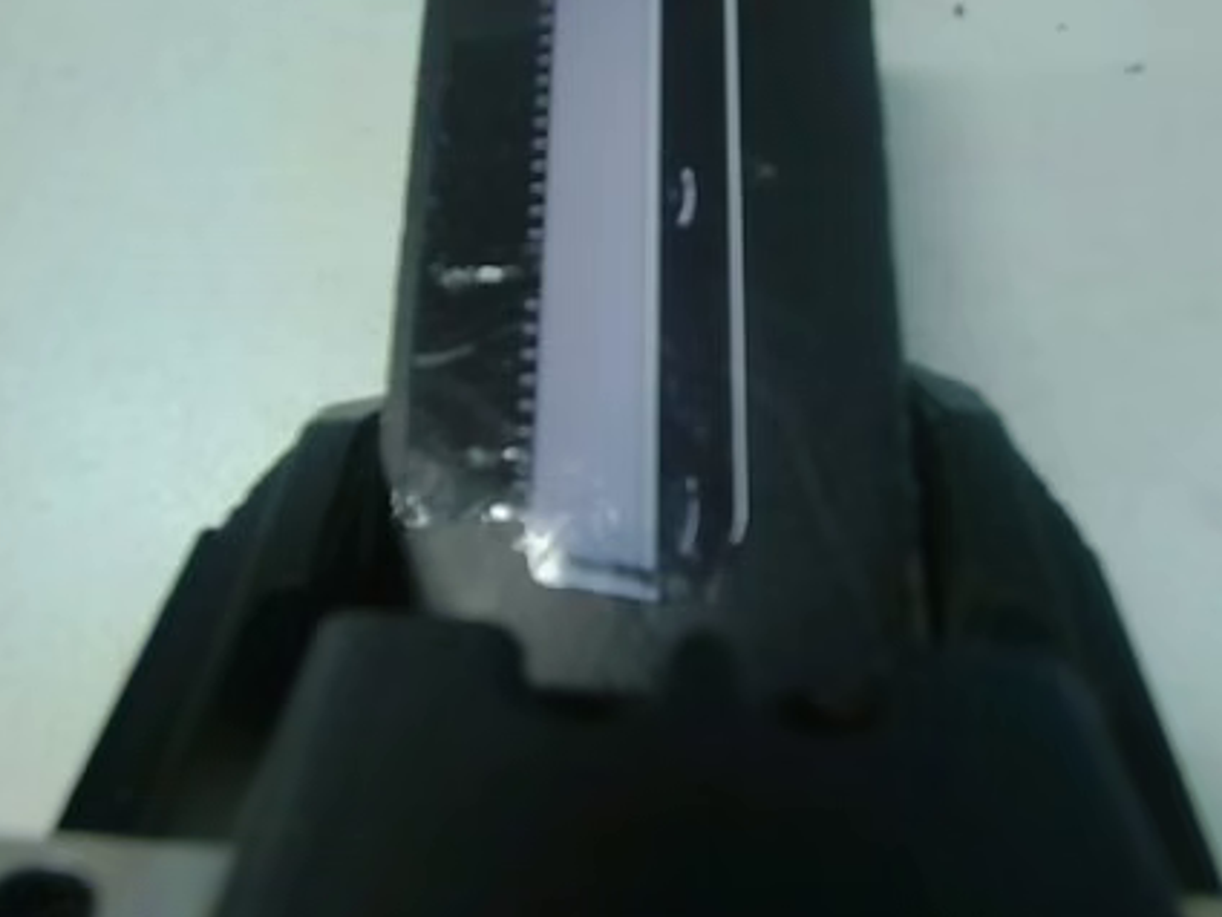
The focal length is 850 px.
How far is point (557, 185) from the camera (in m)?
0.10
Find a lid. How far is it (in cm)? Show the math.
Pixel: (644, 217)
Endpoints: (402, 279), (889, 252)
Size in pixels = sqrt((889 - 402)^2 + (279 - 252)^2) = 488 px
Physical size ≈ 5.4 cm
Distance from the camera = focal length * physical size / size in pixels = 850 * 5.4 / 488 = 9.4 cm
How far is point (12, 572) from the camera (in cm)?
13.8
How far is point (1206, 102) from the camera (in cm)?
15.1
